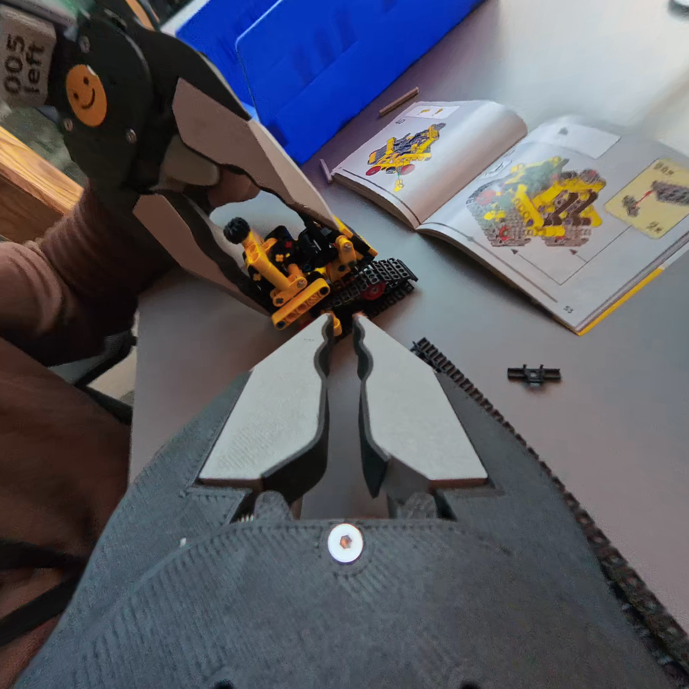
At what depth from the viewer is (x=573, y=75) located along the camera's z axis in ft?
0.678

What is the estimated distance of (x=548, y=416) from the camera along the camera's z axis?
0.129 metres

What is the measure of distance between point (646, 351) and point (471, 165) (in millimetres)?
153

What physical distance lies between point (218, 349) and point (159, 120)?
14.8 centimetres

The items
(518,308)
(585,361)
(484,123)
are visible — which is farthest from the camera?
(484,123)

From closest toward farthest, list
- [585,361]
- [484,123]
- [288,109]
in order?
[585,361], [484,123], [288,109]

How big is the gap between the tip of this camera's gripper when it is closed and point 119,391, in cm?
180.6

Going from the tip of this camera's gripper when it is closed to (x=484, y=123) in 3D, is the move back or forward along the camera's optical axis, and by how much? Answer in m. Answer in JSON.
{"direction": "forward", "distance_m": 0.048}

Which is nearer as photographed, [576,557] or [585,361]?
[576,557]

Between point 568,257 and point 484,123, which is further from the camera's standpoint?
point 484,123

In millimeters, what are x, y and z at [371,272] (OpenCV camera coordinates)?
(16, -42, 171)

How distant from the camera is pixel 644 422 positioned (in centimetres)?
11.6

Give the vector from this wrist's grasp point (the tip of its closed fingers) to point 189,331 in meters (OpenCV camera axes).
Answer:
(-0.140, 0.002, 0.108)

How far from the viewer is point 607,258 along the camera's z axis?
142mm

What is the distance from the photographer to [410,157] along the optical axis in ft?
0.714

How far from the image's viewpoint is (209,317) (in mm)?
258

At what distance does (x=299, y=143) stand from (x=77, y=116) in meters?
0.176

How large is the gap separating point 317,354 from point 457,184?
0.174 metres

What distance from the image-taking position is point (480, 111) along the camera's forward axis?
206mm

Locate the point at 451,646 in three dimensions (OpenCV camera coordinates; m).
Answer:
(0.015, 0.041, 0.039)

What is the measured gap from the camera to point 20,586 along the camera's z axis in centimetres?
19.9

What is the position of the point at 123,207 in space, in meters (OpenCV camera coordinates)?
(-0.133, -0.083, 0.174)

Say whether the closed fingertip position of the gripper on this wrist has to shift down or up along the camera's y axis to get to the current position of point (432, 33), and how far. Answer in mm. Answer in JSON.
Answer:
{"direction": "up", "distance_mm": 291}

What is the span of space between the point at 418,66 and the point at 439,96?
69 mm

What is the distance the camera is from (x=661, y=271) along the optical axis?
135mm

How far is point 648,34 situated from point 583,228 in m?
0.178

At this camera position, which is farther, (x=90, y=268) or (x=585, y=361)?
(x=90, y=268)
